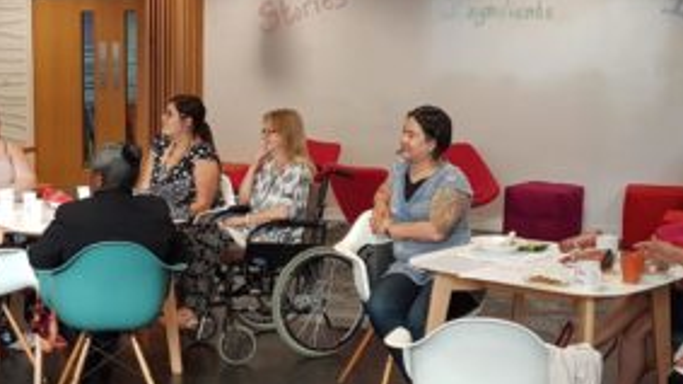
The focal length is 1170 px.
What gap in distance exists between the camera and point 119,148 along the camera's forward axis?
489 centimetres

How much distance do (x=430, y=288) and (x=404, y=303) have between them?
0.13 metres

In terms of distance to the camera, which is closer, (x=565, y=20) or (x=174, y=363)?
(x=174, y=363)

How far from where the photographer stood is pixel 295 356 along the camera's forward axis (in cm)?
603

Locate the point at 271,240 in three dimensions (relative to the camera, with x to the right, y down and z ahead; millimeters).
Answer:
(-362, 249, 6052)

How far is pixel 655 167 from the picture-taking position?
32.7ft

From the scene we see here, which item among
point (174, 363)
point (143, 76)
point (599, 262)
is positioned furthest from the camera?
point (143, 76)

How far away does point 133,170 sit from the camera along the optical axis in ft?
16.1

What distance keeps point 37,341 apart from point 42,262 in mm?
713

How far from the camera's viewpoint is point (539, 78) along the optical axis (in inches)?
400

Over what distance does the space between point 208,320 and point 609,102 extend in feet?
16.4

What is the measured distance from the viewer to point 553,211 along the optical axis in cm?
974

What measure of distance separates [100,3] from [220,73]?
1879 mm

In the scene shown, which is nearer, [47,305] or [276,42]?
[47,305]

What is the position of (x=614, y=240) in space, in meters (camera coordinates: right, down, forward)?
(1.10, 0.20, 4.92)

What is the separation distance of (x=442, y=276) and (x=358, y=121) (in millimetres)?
6231

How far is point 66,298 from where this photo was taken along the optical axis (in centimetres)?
466

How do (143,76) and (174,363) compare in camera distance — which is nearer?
(174,363)

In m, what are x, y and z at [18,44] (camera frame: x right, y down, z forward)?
(-3.43, -1.57, 12.27)

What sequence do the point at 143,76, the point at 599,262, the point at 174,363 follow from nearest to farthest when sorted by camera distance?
the point at 599,262 → the point at 174,363 → the point at 143,76

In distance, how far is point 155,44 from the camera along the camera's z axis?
32.5ft

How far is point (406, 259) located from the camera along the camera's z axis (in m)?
5.05

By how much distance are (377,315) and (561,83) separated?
5690 mm
